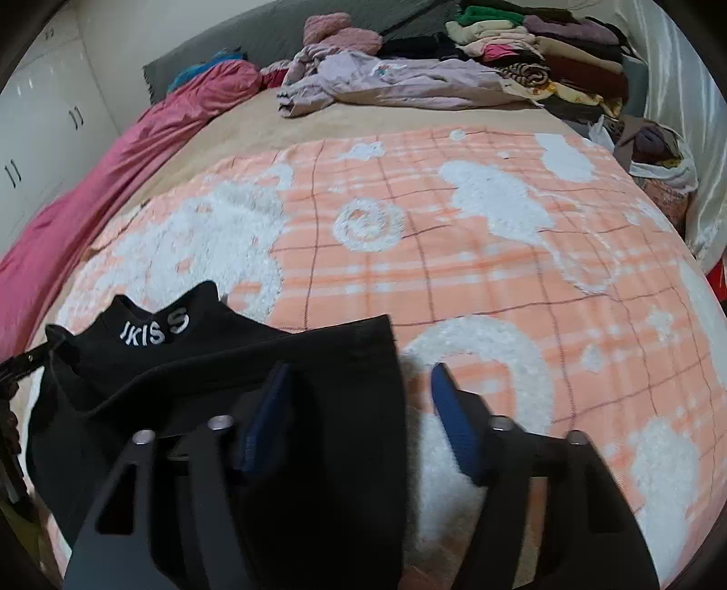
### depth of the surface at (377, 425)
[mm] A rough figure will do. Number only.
126

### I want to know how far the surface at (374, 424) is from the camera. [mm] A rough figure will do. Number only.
126

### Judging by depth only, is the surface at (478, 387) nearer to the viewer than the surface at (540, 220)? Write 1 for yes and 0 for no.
1

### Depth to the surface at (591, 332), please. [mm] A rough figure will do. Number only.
134

